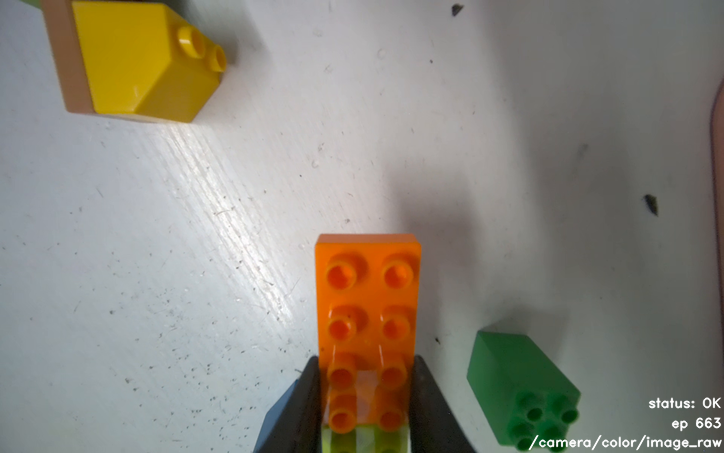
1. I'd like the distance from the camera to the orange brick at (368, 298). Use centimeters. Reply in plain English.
The orange brick at (368, 298) sits 7.6cm from the camera.
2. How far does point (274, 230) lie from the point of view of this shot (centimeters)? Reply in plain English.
Point (274, 230) sits 11.9cm from the camera.
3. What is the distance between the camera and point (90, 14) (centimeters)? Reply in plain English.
From the viewpoint of this photo, point (90, 14) is 7.6cm away.
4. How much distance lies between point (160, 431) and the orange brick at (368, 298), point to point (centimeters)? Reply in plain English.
In the real scene, point (160, 431) and the orange brick at (368, 298) are separated by 17.3cm, point to point.
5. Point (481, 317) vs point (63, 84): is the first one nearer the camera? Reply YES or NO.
NO
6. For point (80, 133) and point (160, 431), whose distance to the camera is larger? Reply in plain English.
Out of point (80, 133) and point (160, 431), the one further from the camera is point (160, 431).
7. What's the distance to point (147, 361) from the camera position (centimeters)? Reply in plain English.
The image puts point (147, 361) at a depth of 13.8cm.
